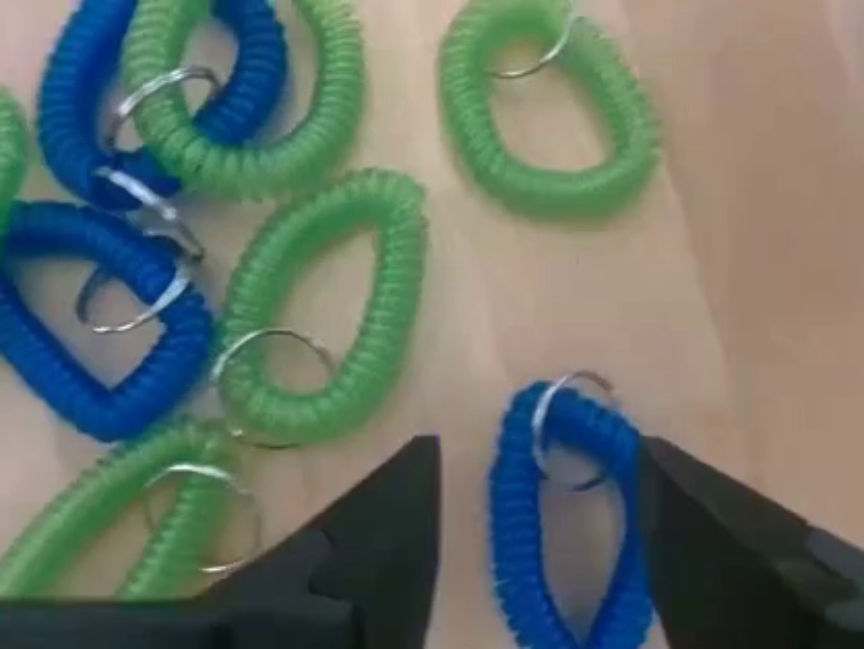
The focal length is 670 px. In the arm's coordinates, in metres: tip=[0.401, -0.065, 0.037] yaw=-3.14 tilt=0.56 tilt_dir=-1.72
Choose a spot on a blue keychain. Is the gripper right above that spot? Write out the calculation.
Blue keychain: pixel (571, 540)
Going straight down, the gripper lands at: (514, 491)
Gap right in the picture: about 0.013 m
Gap up in the picture: about -0.010 m
Picture right, in the arm's axes = (cos(yaw), sin(yaw)) = (cos(-3.14), sin(-3.14)) = (-1.000, -0.002)
Picture up, in the arm's axes = (-sin(yaw), cos(yaw)) = (0.002, -1.000)
Move = gap right * picture right + gap up * picture up = 0.013 * (-1.000, -0.002) + (-0.010) * (0.002, -1.000) = (-0.013, 0.010) m
Target = tip + move = (0.401, -0.065) + (-0.013, 0.010) = (0.388, -0.055) m
Length of the move = sqrt((-0.013)^2 + 0.010^2) = 0.016 m
Lined up (within 0.02 m)? 0.016 < 0.02, so yes
